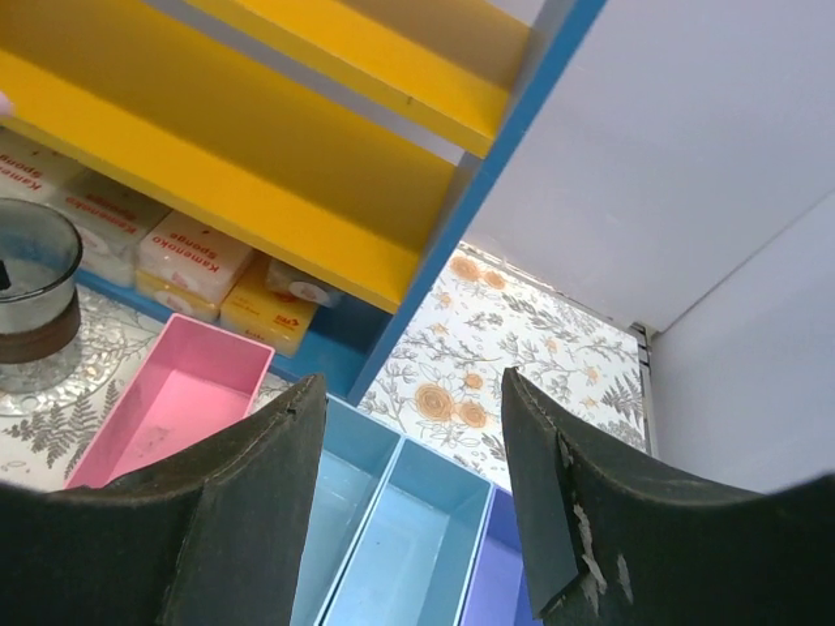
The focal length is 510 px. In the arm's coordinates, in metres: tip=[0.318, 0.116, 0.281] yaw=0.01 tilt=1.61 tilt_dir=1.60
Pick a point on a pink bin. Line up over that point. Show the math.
Pink bin: pixel (196, 385)
Where the gripper would land: (314, 532)
Offset right in the picture ≈ -0.086 m
Offset up in the picture ≈ 0.143 m
Picture right, in the arm's axes = (cos(yaw), sin(yaw)) = (cos(0.01), sin(0.01)) = (1.000, 0.010)
Picture up, in the arm's axes = (-sin(yaw), cos(yaw)) = (-0.010, 1.000)
Move = offset right × picture right + offset up × picture up = -0.086 × (1.000, 0.010) + 0.143 × (-0.010, 1.000) = (-0.087, 0.142) m
New position = tip + move = (0.318, 0.116) + (-0.087, 0.142) = (0.231, 0.258) m
Distance to move = √((-0.087)² + 0.142²) = 0.167 m
Lined up already (within 0.02 m)? 0.167 ≥ 0.02, so no
